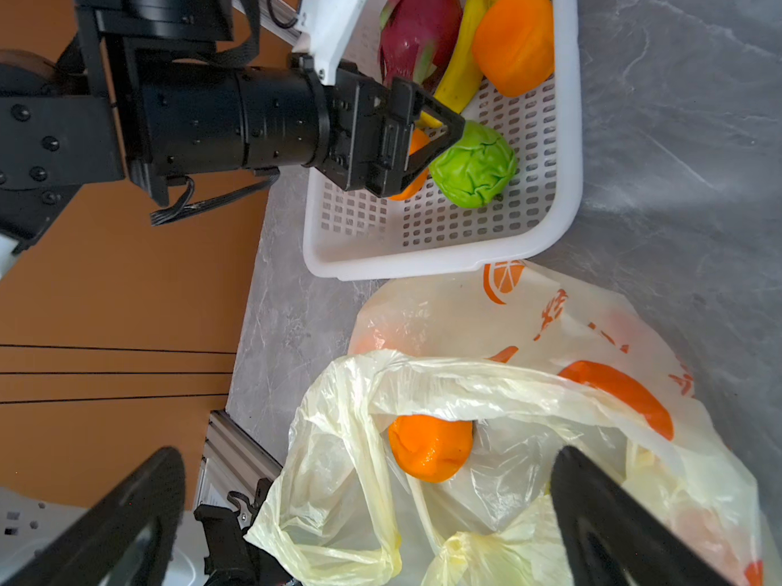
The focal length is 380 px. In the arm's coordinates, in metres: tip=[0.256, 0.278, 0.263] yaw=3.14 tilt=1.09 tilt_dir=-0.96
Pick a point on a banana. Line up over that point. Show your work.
Banana: pixel (460, 84)
Spot straight below the gripper: (638, 416)
Offset right in the picture ~ -0.080 m
Offset up in the picture ~ 0.283 m
Picture right, in the arm's axes = (cos(yaw), sin(yaw)) = (cos(3.14), sin(3.14)) = (-1.000, 0.002)
Picture up, in the arm's axes = (-sin(yaw), cos(yaw)) = (-0.002, -1.000)
Move = offset right * picture right + offset up * picture up = -0.080 * (-1.000, 0.002) + 0.283 * (-0.002, -1.000) = (0.079, -0.283) m
Goal = tip + move = (0.256, 0.278) + (0.079, -0.283) = (0.335, -0.005) m
Distance to move = sqrt(0.079**2 + (-0.283)**2) = 0.294 m
Lined up before the move (within 0.02 m)? 0.294 >= 0.02, so no
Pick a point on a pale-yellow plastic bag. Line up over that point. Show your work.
Pale-yellow plastic bag: pixel (585, 382)
Spot straight below the gripper: (638, 416)
Offset right in the picture ~ 0.020 m, after correcting for the viewing angle (in raw pixels, the point is left of the landing spot)
Offset up in the picture ~ 0.018 m
Picture right, in the arm's axes = (cos(yaw), sin(yaw)) = (cos(3.14), sin(3.14)) = (-1.000, 0.002)
Picture up, in the arm's axes = (-sin(yaw), cos(yaw)) = (-0.002, -1.000)
Move = offset right * picture right + offset up * picture up = 0.020 * (-1.000, 0.002) + 0.018 * (-0.002, -1.000) = (-0.020, -0.018) m
Goal = tip + move = (0.256, 0.278) + (-0.020, -0.018) = (0.236, 0.260) m
Distance to move = sqrt((-0.020)**2 + (-0.018)**2) = 0.027 m
Lined up before the move (within 0.02 m)? 0.027 >= 0.02, so no
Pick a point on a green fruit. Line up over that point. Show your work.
Green fruit: pixel (475, 169)
Spot straight below the gripper: (638, 416)
Offset right in the picture ~ -0.059 m
Offset up in the picture ~ 0.173 m
Picture right, in the arm's axes = (cos(yaw), sin(yaw)) = (cos(3.14), sin(3.14)) = (-1.000, 0.002)
Picture up, in the arm's axes = (-sin(yaw), cos(yaw)) = (-0.002, -1.000)
Move = offset right * picture right + offset up * picture up = -0.059 * (-1.000, 0.002) + 0.173 * (-0.002, -1.000) = (0.059, -0.173) m
Goal = tip + move = (0.256, 0.278) + (0.059, -0.173) = (0.315, 0.105) m
Distance to move = sqrt(0.059**2 + (-0.173)**2) = 0.183 m
Lined up before the move (within 0.02 m)? 0.183 >= 0.02, so no
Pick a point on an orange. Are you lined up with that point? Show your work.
Orange: pixel (512, 39)
Spot straight below the gripper: (638, 416)
Offset right in the picture ~ -0.015 m
Offset up in the picture ~ 0.270 m
Picture right, in the arm's axes = (cos(yaw), sin(yaw)) = (cos(3.14), sin(3.14)) = (-1.000, 0.002)
Picture up, in the arm's axes = (-sin(yaw), cos(yaw)) = (-0.002, -1.000)
Move = offset right * picture right + offset up * picture up = -0.015 * (-1.000, 0.002) + 0.270 * (-0.002, -1.000) = (0.014, -0.270) m
Goal = tip + move = (0.256, 0.278) + (0.014, -0.270) = (0.270, 0.008) m
Distance to move = sqrt(0.014**2 + (-0.270)**2) = 0.270 m
Lined up (within 0.02 m)? 0.270 >= 0.02, so no
